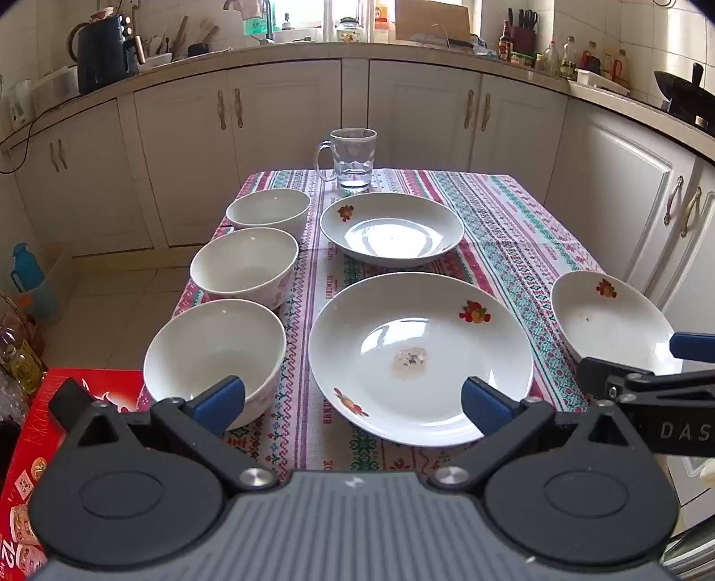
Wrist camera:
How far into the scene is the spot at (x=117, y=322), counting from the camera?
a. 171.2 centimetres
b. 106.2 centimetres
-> b.
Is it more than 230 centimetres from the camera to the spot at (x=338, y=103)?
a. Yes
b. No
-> b.
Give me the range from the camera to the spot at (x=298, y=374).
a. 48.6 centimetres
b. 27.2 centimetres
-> b.
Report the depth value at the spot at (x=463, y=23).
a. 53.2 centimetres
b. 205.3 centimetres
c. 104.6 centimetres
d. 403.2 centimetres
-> c.
